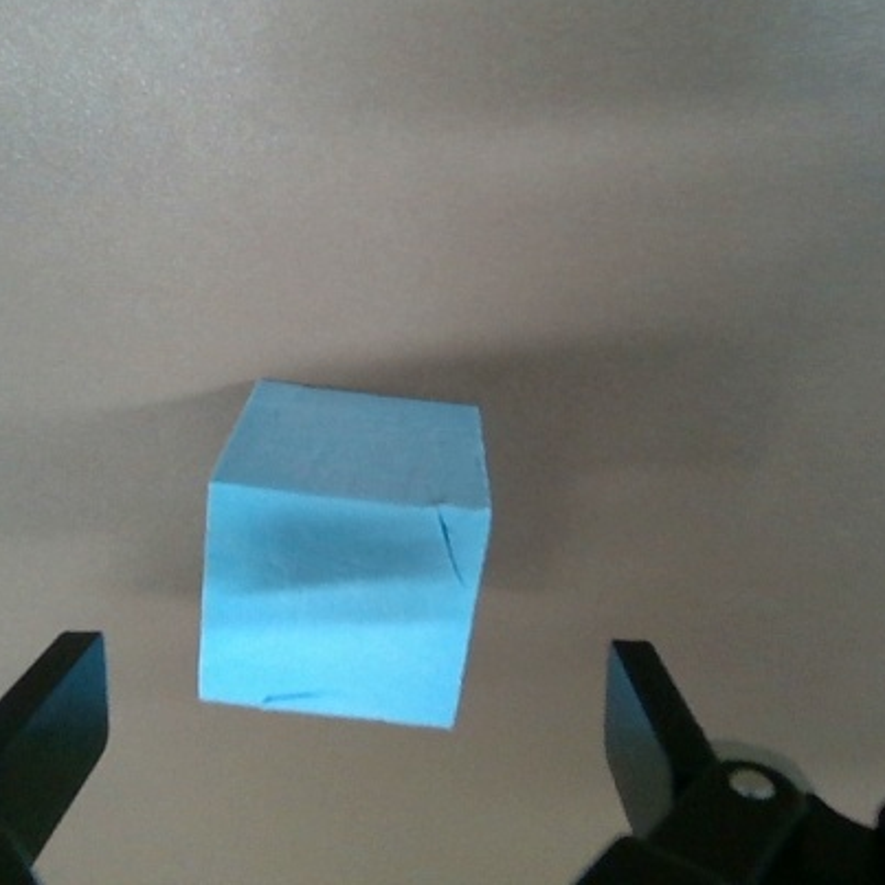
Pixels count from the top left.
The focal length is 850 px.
Compute the lateral displacement of the blue block from the center of the fingertips. Use a full sentence. In the left-right direction, the blue block is displaced from the claw by 0.3 cm to the left.
How far ahead of your fingertips is the blue block, counting only the way the gripper faces? Use a full sentence. Along where the gripper points, the separation between its tips and the blue block is 2.0 cm.
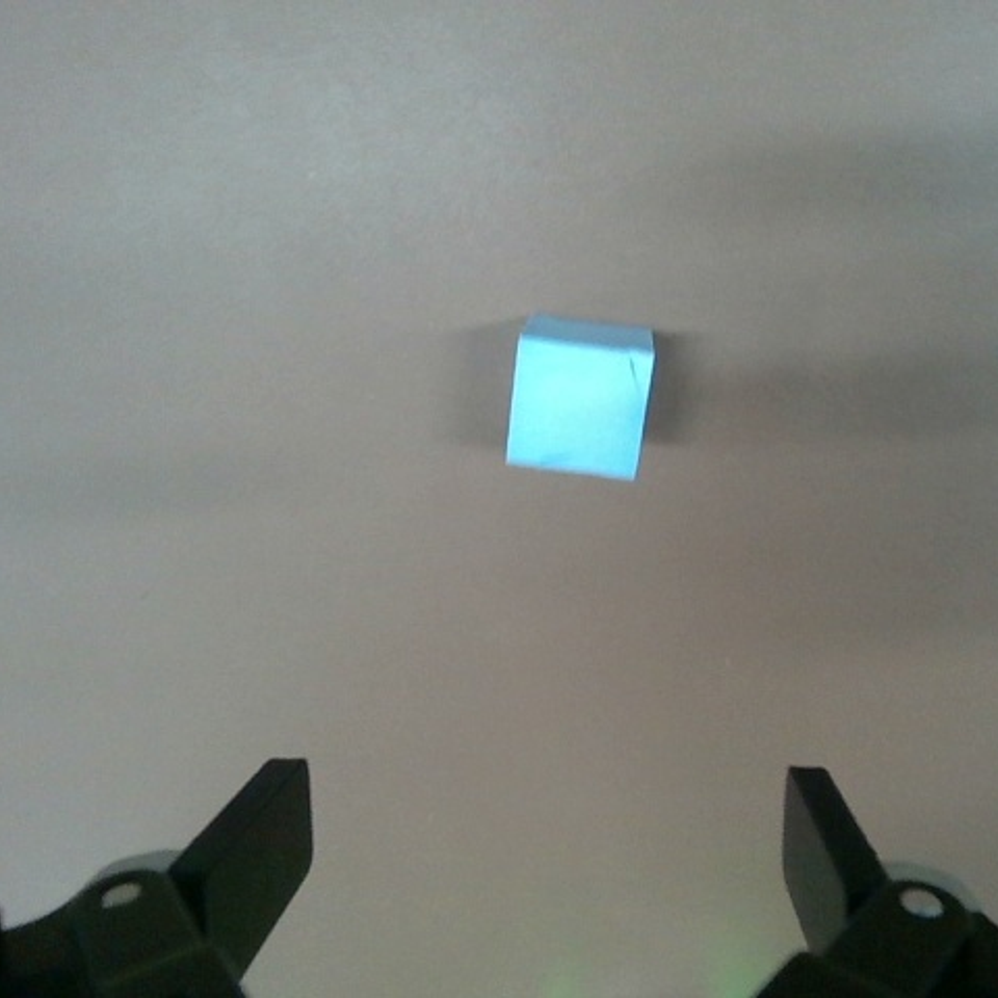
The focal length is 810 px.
Compute the lateral displacement of the blue block from the center of the fingertips. Use a full sentence. In the left-right direction, the blue block is displaced from the claw by 0.2 cm to the right.
How far ahead of your fingertips is the blue block, counting only the way the gripper faces? Use a full sentence. Along where the gripper points, the separation between its tips and the blue block is 21.0 cm.
